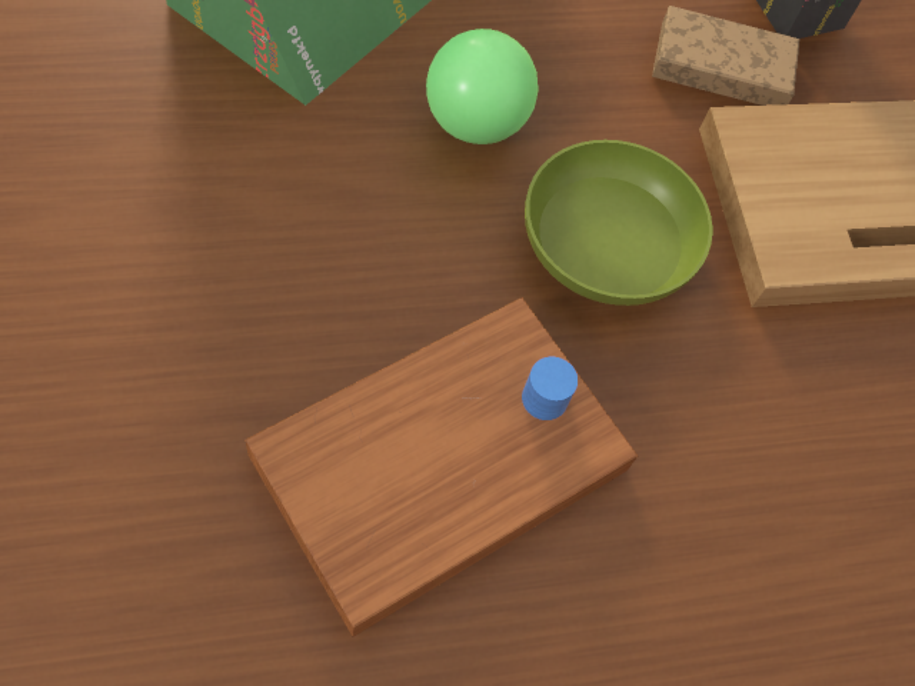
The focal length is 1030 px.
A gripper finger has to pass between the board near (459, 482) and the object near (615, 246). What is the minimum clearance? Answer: 13 millimeters
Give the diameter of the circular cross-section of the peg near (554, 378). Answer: 14 millimeters
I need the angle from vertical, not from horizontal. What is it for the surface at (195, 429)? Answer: 90°
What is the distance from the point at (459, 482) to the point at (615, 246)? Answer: 102 millimeters
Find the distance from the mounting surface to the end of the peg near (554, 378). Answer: 14 millimeters
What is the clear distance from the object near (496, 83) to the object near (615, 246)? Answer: 15 millimeters
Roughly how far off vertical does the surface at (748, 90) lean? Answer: 1°
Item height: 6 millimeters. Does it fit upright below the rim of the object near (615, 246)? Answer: yes
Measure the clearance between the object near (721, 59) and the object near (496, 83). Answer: 53 millimeters
